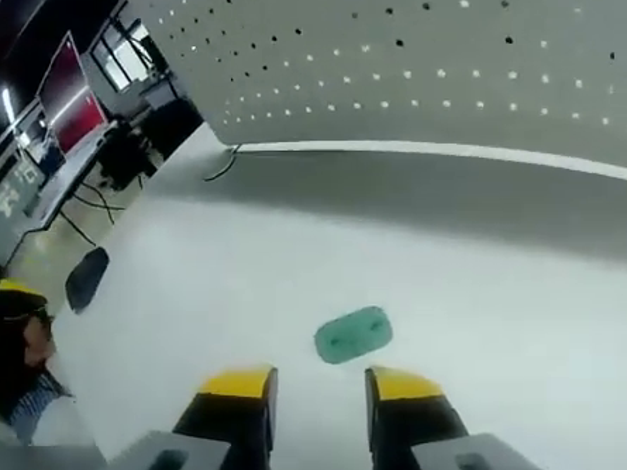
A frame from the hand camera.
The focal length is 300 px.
distance from camera to pixel (138,69) (millimetres)? Format: JSON
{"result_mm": 4183}
Let me check the distance from pixel (419,249) to pixel (138,69). I need it in millimetres. Format: JSON
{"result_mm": 6012}
Which is at a greater distance from the camera, pixel (374,166) or pixel (385,37)? Format: JSON
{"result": "pixel (374,166)"}
Tell me how far it is between pixel (574,253) and pixel (375,154). I need it in millimetres. Format: JSON
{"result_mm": 190}
What's the distance to pixel (419,249) from the camera position (millimetres)? Format: JSON
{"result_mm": 187}
How much distance separates the camera from pixel (375,154) (millimetres)? Format: JSON
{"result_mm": 265}
Tell me the distance from the viewpoint to pixel (574,253). I need it in millimetres. Format: JSON
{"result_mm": 134}
